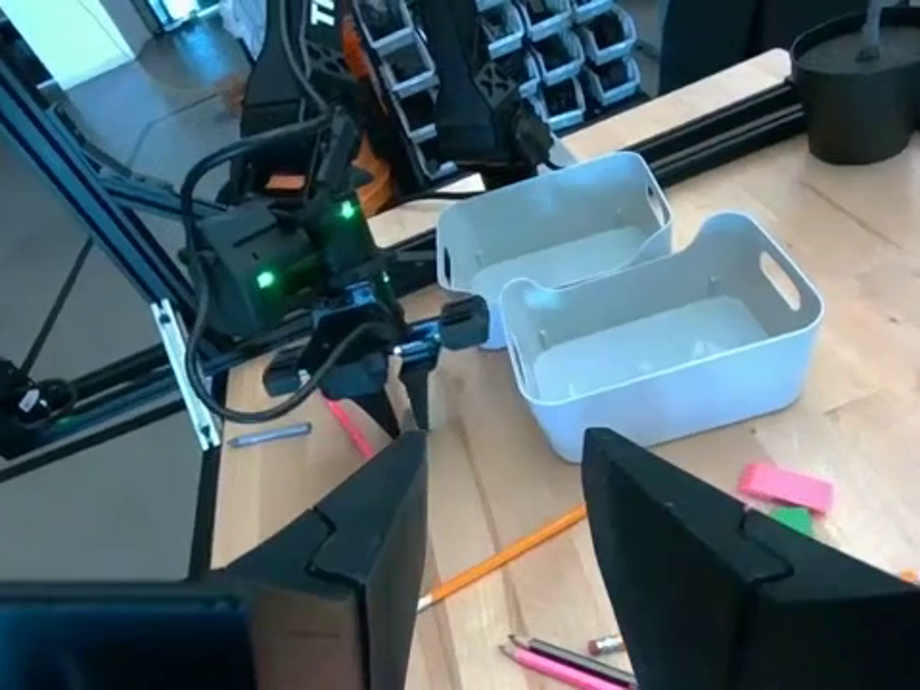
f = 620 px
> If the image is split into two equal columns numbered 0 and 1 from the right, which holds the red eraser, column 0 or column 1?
column 0
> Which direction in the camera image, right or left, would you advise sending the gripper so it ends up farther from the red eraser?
left
